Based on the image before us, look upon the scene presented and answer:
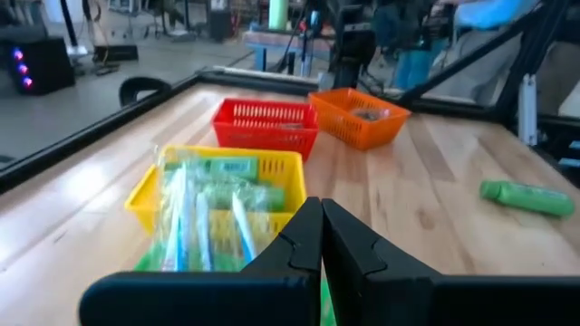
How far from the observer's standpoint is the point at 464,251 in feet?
1.026

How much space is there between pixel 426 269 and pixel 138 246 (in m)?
0.289

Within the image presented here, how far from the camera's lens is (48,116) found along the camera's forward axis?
2.583 meters

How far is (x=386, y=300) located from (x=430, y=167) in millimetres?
474

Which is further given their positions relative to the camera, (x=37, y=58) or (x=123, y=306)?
(x=37, y=58)

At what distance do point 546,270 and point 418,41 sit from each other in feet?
1.109

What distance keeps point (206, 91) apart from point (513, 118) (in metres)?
0.722

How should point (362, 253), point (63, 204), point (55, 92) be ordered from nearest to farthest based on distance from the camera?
point (362, 253), point (63, 204), point (55, 92)

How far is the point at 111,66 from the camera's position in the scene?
409.6 cm

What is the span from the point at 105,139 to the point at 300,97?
442 mm

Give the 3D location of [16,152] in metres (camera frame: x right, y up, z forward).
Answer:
(-1.928, 0.094, 2.037)

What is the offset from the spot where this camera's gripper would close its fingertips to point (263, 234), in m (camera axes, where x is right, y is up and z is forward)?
(-0.030, -0.030, 0.098)

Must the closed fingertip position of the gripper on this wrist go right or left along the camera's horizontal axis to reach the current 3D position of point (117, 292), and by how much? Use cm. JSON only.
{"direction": "left", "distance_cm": 3.0}

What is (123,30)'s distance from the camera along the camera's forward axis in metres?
4.697

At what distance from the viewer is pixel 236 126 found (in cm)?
42.4

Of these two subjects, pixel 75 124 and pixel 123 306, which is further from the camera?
pixel 75 124

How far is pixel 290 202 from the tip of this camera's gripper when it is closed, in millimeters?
203

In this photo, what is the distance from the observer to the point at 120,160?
1.363 ft

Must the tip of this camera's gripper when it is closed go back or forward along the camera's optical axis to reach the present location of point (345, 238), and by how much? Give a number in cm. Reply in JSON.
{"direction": "back", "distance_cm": 3.6}

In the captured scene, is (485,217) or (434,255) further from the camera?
(485,217)

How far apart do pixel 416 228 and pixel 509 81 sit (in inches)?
21.13

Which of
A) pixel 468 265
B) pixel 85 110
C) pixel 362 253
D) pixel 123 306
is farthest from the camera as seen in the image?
pixel 85 110

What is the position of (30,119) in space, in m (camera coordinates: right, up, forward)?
(-2.265, 0.407, 2.517)

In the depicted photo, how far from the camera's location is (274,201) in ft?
0.933

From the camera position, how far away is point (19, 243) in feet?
0.903

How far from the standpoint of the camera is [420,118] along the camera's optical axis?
0.676 meters

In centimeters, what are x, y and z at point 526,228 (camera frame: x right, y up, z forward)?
(28.6, -7.6, 35.3)
